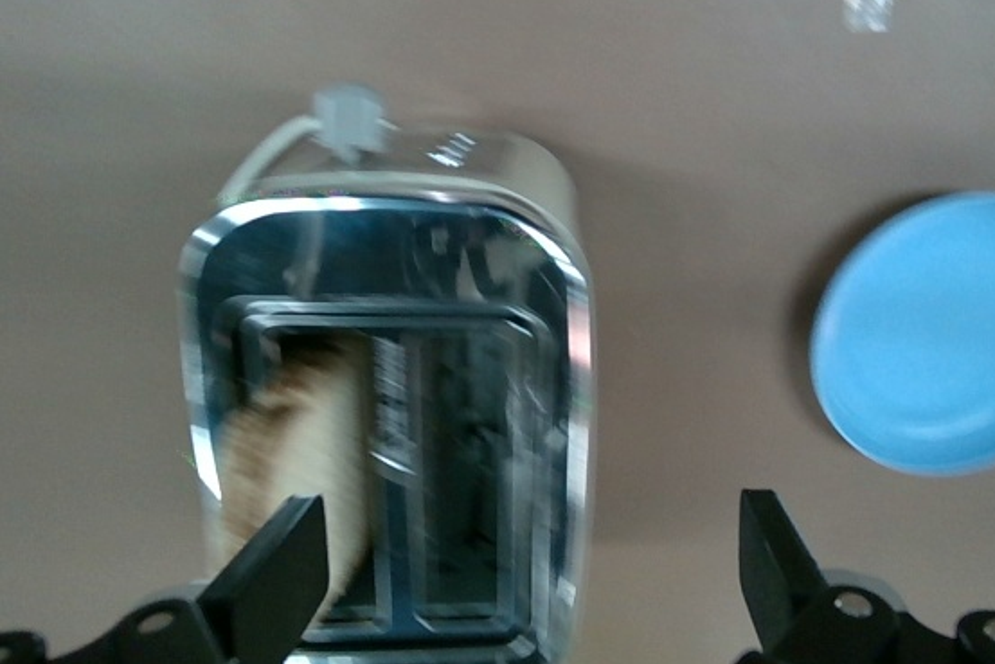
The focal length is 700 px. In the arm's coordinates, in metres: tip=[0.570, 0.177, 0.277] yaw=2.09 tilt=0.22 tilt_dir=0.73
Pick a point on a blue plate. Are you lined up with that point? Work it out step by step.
Blue plate: at (961, 332)
Going straight down, the gripper lands at: (541, 324)
Gap right in the image ≈ 0.281 m
Gap up in the image ≈ -0.096 m
Image right, in the arm's axes = (cos(yaw), sin(yaw)) = (cos(2.09), sin(2.09)) = (-0.496, 0.868)
Image up, in the arm's axes = (-sin(yaw), cos(yaw)) = (-0.868, -0.496)
Move = gap right × image right + gap up × image up = 0.281 × (-0.496, 0.868) + (-0.096) × (-0.868, -0.496) = (-0.056, 0.292) m
New position = tip + move = (0.570, 0.177) + (-0.056, 0.292) = (0.514, 0.469) m
Distance to move = √((-0.056)² + 0.292²) = 0.297 m
Lined up (within 0.02 m)? 0.297 ≥ 0.02, so no
